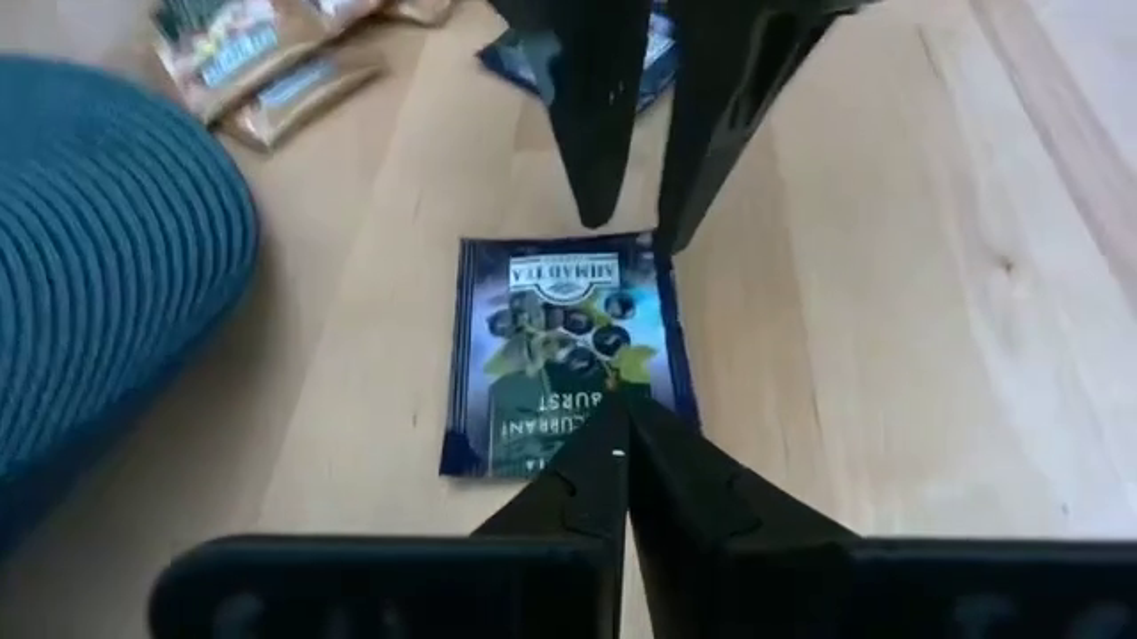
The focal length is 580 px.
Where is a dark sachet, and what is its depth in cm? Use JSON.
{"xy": [565, 316], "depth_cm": 16.9}
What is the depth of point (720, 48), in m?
0.118
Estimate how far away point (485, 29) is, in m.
0.252
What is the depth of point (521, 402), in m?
0.156
